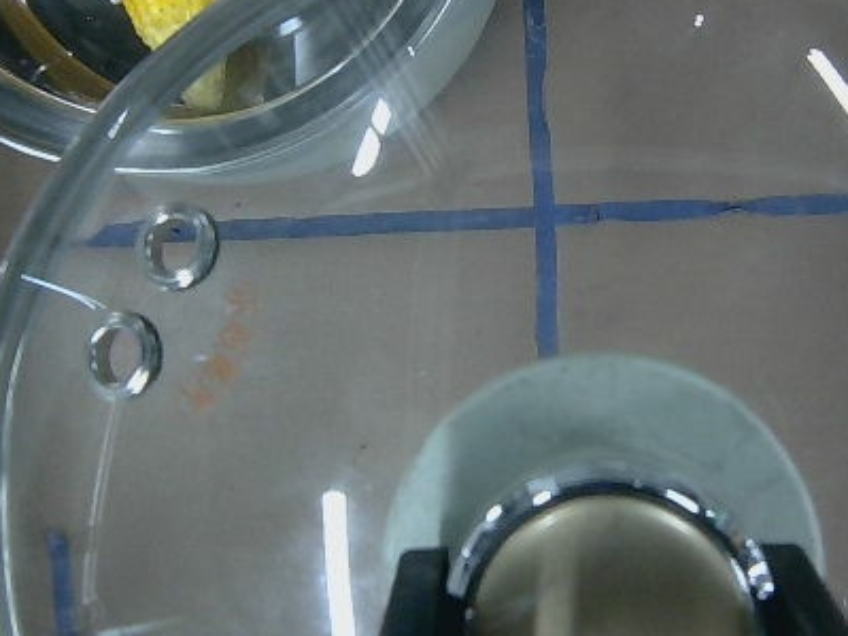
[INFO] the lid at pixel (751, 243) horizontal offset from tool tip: Right: 9.5 cm
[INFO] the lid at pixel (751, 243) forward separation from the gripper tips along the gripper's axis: 32.2 cm
